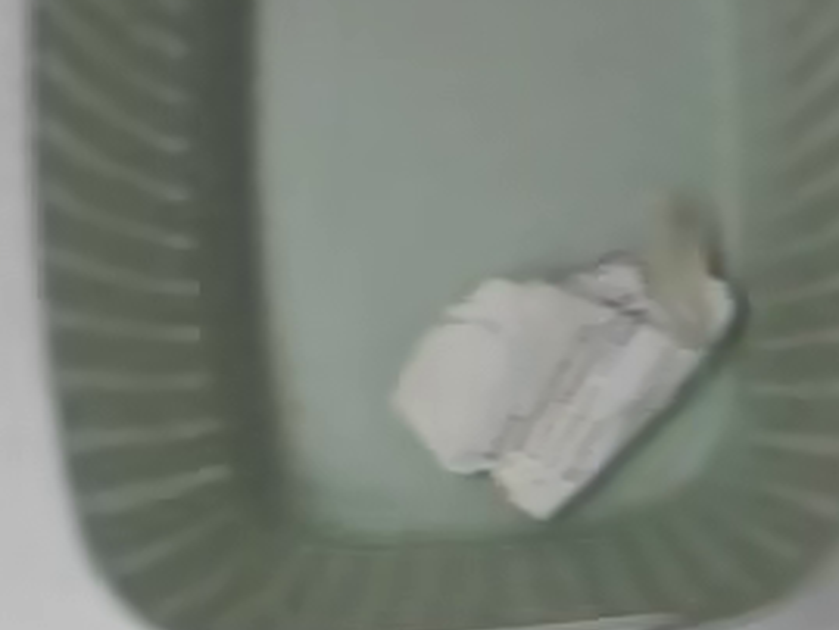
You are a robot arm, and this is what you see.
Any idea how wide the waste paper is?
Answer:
46 mm
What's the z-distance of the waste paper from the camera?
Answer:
340 mm
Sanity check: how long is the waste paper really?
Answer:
79 mm
